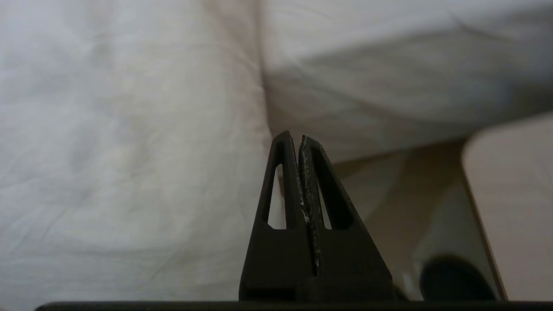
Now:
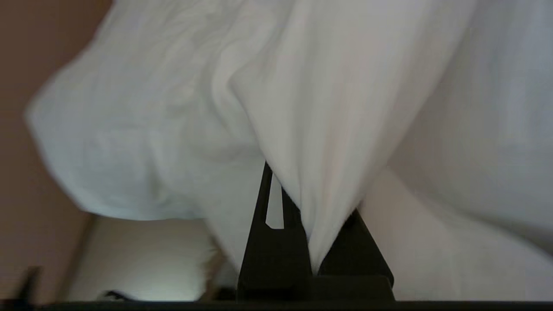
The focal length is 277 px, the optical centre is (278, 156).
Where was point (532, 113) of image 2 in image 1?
out of view
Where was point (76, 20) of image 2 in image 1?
out of view
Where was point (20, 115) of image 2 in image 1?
out of view
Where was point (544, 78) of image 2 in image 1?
out of view
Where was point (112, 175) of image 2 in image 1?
out of view
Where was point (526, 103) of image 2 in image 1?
out of view
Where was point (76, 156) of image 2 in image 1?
out of view
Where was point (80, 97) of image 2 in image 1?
out of view
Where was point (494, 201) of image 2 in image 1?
[305, 24]
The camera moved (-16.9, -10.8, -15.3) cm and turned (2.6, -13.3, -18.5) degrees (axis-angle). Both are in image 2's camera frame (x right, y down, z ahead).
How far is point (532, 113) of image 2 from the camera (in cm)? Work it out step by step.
In image 1: out of view, so can't triangulate
Estimated depth ≈ 29.7 cm
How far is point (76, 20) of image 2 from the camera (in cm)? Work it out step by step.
In image 1: out of view, so can't triangulate
Estimated depth ≈ 191.9 cm
